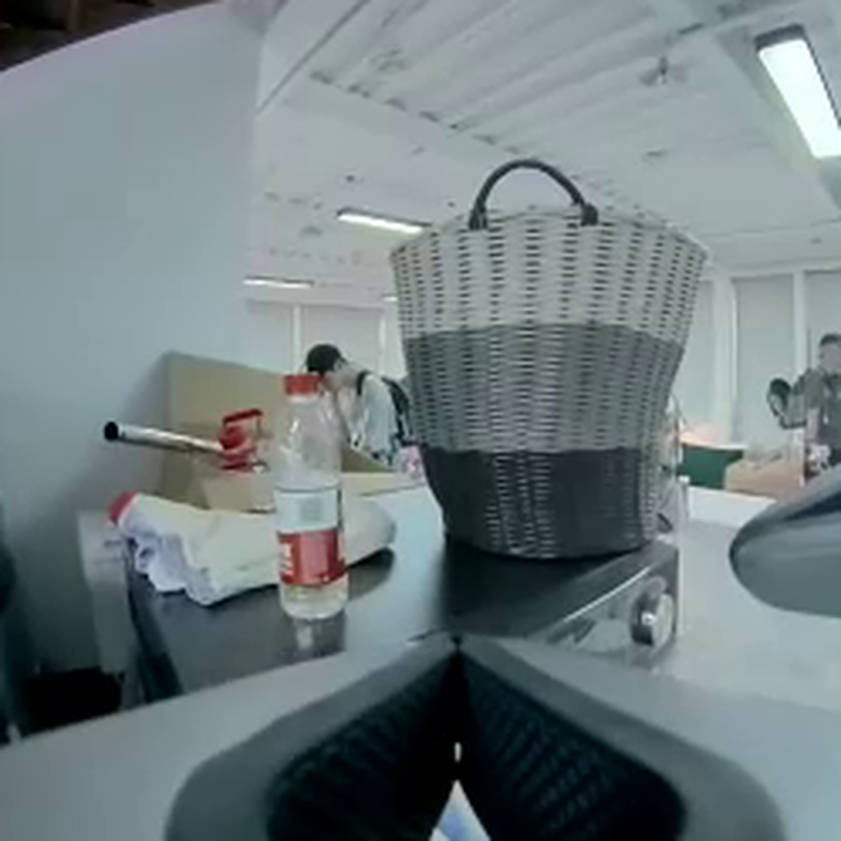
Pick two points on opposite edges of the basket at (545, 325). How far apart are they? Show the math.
True size: about 34.9 cm
Edges: (406, 337), (668, 384)
Size in pixels = sqrt((668 - 406)^2 + (384 - 337)^2) = 266 px
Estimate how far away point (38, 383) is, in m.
1.27
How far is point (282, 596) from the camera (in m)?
0.44
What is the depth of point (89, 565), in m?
1.02
